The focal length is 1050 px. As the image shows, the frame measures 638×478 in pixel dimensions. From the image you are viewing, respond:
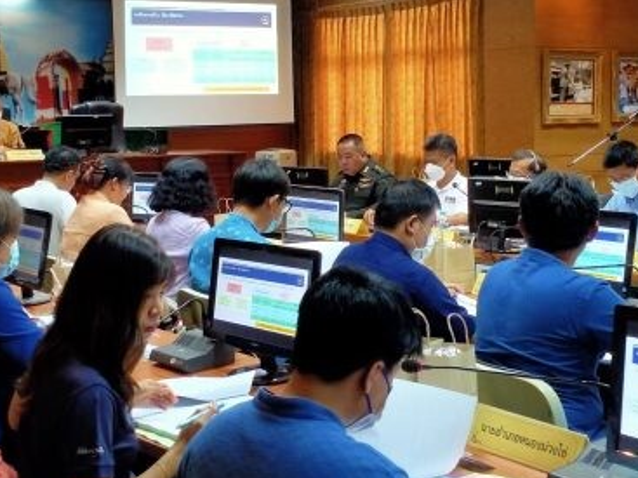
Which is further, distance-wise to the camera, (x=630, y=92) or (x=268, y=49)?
(x=268, y=49)

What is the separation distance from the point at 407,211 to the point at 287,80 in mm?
8937

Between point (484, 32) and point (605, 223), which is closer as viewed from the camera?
point (605, 223)

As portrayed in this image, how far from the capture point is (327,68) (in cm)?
1231

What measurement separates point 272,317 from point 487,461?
97cm

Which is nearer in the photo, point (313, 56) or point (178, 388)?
point (178, 388)

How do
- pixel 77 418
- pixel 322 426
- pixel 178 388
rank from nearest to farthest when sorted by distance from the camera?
pixel 322 426 < pixel 77 418 < pixel 178 388

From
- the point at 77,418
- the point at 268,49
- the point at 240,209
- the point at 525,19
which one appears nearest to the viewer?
the point at 77,418

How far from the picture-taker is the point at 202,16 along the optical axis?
37.8 feet

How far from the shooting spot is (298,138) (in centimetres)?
1272

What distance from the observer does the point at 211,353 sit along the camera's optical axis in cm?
335

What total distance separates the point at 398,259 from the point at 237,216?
0.88 m

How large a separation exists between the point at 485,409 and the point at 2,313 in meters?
1.24

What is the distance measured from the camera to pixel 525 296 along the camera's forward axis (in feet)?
9.33

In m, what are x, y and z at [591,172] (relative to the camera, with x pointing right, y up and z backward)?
(2.59, 0.63, -10.06)

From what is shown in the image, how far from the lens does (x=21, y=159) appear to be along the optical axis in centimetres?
913

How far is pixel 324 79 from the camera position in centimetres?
1236

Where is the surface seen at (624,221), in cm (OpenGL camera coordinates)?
(125, 7, -435)

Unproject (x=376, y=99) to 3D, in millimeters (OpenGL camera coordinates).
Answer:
(636, 1549, -11685)

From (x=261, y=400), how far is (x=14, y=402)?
86 cm

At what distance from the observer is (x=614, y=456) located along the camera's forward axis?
2.19 metres

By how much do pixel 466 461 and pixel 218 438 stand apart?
2.91 ft

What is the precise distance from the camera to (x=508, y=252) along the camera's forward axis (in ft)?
17.6
